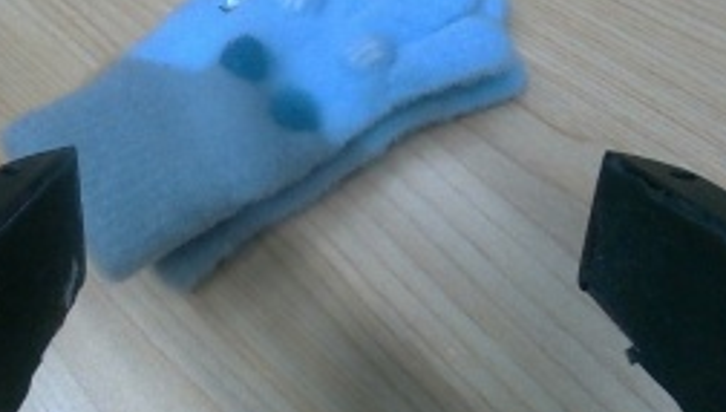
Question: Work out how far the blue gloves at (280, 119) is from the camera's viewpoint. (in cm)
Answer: Roughly 15 cm from the viewpoint.

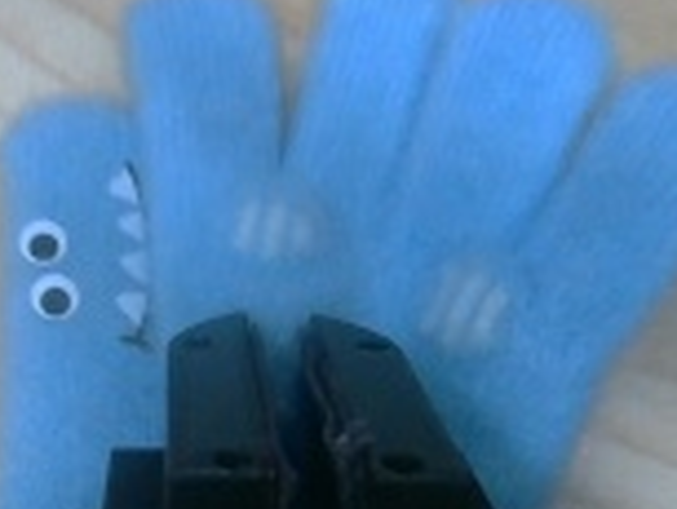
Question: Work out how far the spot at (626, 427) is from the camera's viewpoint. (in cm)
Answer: Roughly 12 cm from the viewpoint.

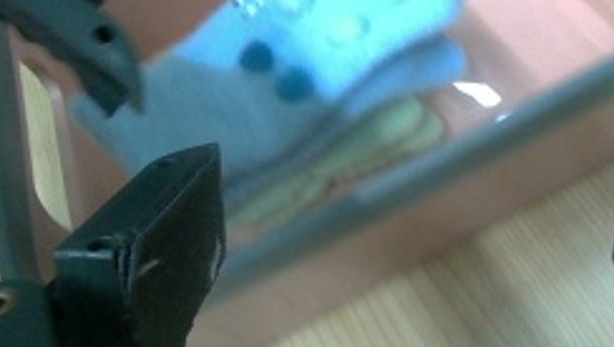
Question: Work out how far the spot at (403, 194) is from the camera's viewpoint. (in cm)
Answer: Roughly 14 cm from the viewpoint.

